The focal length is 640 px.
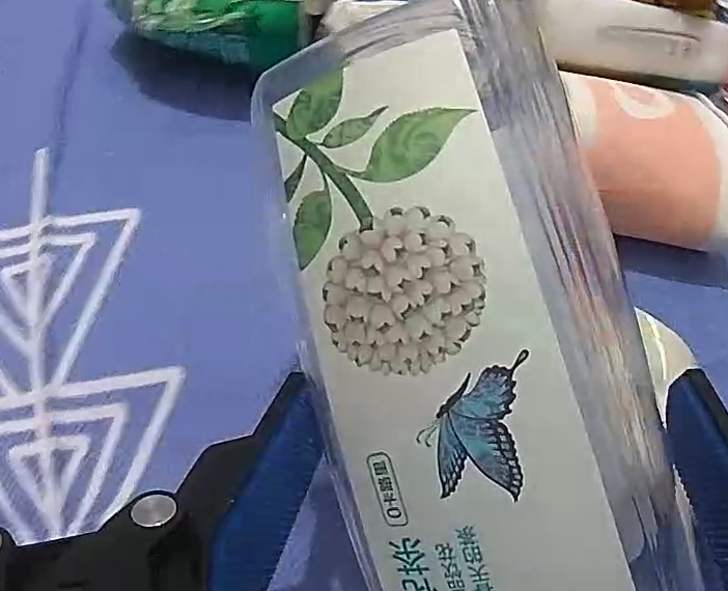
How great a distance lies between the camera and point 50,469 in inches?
6.42

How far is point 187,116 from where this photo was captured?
243 mm

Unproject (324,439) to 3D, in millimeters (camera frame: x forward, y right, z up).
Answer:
(112, -8, -25)

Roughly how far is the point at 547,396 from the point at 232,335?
0.124 m

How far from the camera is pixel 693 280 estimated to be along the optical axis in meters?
0.231

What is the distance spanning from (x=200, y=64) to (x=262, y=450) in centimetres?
21.4

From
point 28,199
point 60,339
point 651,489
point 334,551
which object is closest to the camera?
point 651,489

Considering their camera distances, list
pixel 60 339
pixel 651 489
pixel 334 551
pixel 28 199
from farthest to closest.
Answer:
1. pixel 28 199
2. pixel 60 339
3. pixel 334 551
4. pixel 651 489

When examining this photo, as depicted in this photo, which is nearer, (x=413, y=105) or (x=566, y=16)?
(x=413, y=105)

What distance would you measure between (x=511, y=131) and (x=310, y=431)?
0.062 meters

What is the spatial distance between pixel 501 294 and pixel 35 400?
148 mm

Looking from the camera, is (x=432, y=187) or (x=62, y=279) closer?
(x=432, y=187)

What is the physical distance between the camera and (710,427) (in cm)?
8.6

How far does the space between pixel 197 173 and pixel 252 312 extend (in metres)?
0.063

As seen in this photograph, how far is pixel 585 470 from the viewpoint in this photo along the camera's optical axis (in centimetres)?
8.9

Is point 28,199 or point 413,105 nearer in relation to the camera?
point 413,105

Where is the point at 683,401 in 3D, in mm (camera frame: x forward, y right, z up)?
(96, 53, -19)

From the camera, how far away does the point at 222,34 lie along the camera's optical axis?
222 mm

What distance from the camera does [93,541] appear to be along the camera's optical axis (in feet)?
0.251

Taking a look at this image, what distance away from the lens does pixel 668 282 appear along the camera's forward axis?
0.749ft

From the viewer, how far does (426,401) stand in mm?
99

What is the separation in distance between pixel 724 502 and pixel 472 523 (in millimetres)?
38

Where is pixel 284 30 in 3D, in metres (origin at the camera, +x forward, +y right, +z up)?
(0.223, -0.033, 0.097)
